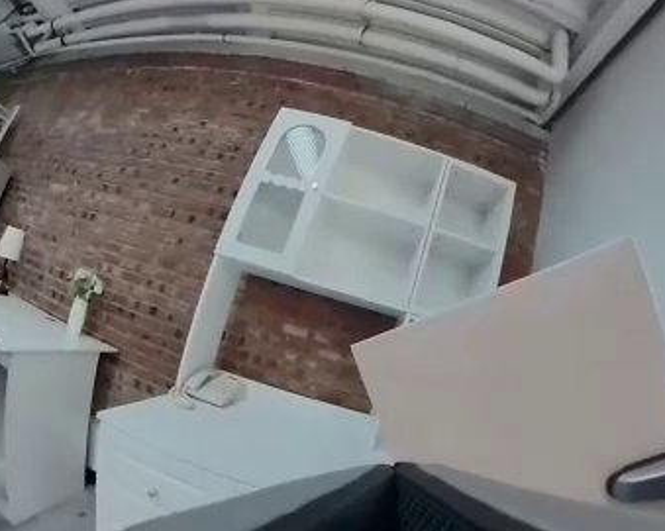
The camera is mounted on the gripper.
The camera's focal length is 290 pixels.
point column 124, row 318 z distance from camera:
136.9 centimetres.
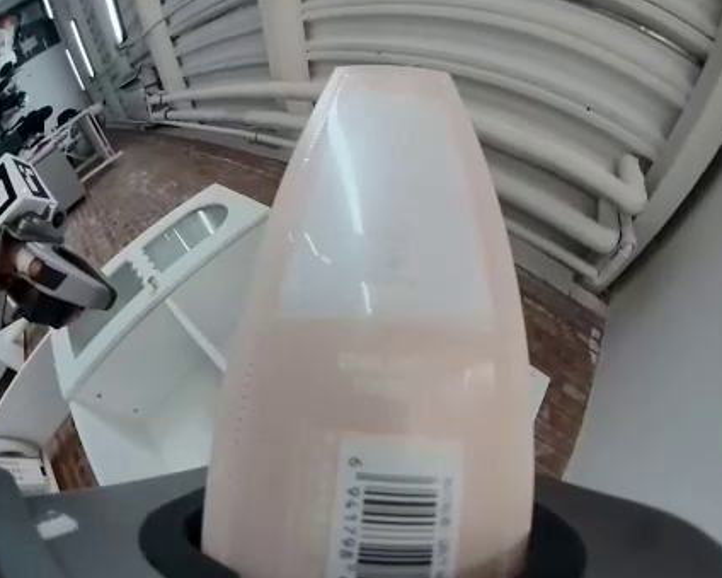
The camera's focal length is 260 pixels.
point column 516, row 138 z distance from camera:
66.2 centimetres.
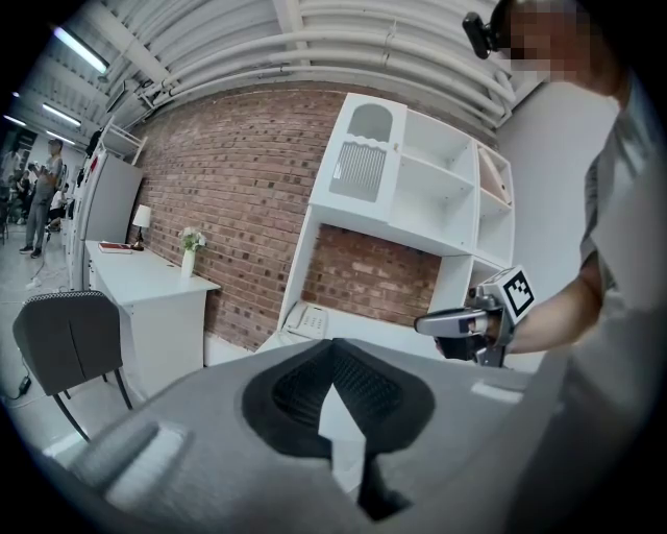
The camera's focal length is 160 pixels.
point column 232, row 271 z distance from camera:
90.9 centimetres.
